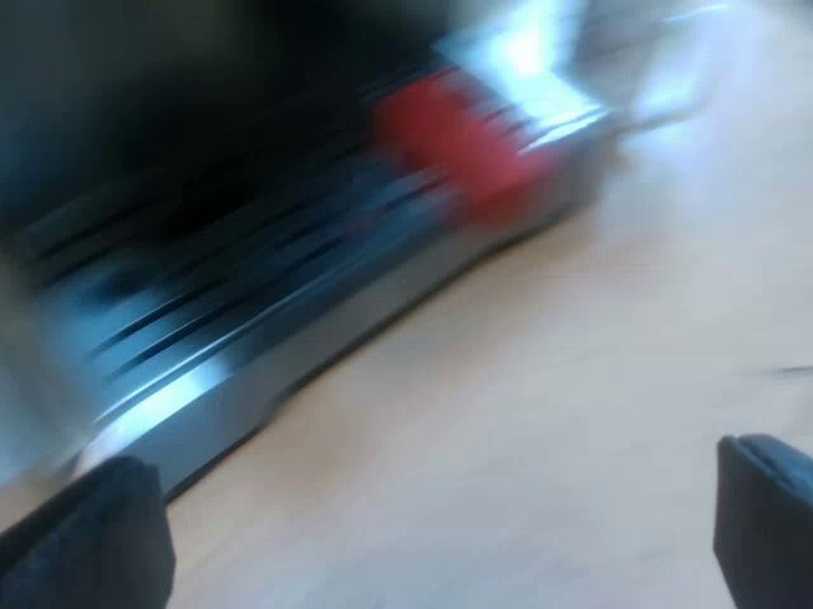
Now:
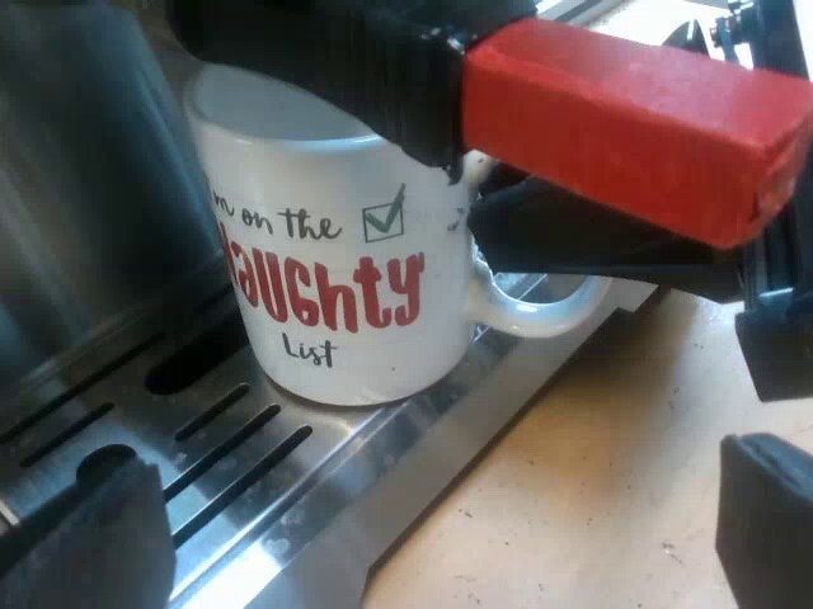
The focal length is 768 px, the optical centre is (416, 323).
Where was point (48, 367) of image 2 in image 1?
[65, 212]
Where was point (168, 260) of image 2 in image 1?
[162, 141]
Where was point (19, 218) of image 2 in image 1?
[57, 100]
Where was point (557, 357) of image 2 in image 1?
[448, 263]
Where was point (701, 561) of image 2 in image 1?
[513, 417]
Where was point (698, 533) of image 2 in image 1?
[516, 399]
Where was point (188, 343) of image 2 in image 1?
[172, 210]
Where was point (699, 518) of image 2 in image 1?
[520, 390]
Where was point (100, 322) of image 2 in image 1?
[106, 183]
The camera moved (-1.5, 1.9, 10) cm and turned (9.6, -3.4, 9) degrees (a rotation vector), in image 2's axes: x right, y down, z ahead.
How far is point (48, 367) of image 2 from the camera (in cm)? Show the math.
Same point in image 1: (65, 212)
Lens distortion: small
With the camera's turn undone = (65, 212) rotated by (-9.6, 3.4, -9) degrees = (117, 393)
Shift in x = 117 − 48 = 69 px
Pixels from centre = 117 − 416 = -299 px
Depth = (focal length × move right − pixels from centre × move ahead) / shift = (768 × (-1.5) − (-299) × 10) / 69 = (-1152 − (-2990)) / 69 = 1838 / 69 = 26.6 cm
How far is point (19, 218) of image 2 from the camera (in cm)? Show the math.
Same point in image 1: (57, 100)
Lens distortion: small
With the camera's turn undone = (57, 100) rotated by (-9.6, 3.4, -9) degrees = (101, 289)
Shift in x = 101 − 19 = 82 px
Pixels from centre = 101 − 416 = -315 px
Depth = (focal length × move right − pixels from centre × move ahead) / shift = (768 × (-1.5) − (-315) × 10) / 82 = (-1152 − (-3150)) / 82 = 1998 / 82 = 24.4 cm
